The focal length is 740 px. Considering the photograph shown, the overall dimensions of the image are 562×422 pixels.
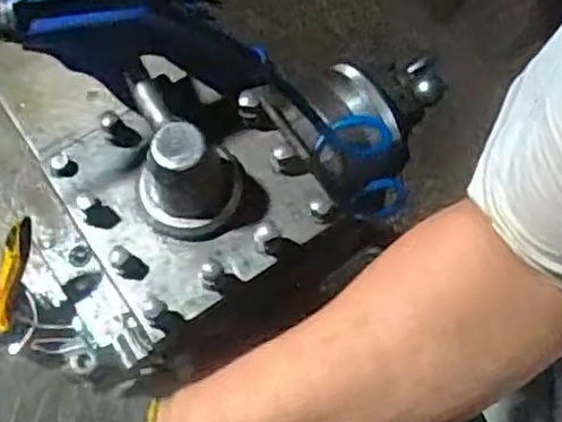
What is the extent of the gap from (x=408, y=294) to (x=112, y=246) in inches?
6.94

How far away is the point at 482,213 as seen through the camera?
1.294 feet

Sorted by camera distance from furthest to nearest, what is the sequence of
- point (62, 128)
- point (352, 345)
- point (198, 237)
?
point (62, 128), point (198, 237), point (352, 345)

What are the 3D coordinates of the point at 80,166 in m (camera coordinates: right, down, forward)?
(-0.126, -0.028, 0.465)

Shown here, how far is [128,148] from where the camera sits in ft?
1.518

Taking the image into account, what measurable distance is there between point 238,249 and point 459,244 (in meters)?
0.125

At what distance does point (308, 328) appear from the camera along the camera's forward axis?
0.374 meters

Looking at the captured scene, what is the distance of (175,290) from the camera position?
16.75 inches

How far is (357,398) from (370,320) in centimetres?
3.8

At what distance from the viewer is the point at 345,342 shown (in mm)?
360

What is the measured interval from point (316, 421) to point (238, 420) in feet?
0.129

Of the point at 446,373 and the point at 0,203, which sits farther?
the point at 0,203

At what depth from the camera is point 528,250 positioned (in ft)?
1.205

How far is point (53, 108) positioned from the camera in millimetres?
586

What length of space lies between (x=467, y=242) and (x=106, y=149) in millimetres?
226

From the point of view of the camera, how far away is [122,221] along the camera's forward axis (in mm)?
439

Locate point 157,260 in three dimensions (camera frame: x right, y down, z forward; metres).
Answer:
(-0.071, 0.029, 0.431)

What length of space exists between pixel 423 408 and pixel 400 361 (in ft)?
0.090

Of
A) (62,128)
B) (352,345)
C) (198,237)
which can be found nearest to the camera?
(352,345)

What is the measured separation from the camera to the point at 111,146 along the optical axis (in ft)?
1.516

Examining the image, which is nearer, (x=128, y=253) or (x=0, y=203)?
(x=128, y=253)

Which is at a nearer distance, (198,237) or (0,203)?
(198,237)

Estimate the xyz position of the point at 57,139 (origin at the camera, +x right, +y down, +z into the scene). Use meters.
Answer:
(-0.176, -0.056, 0.583)
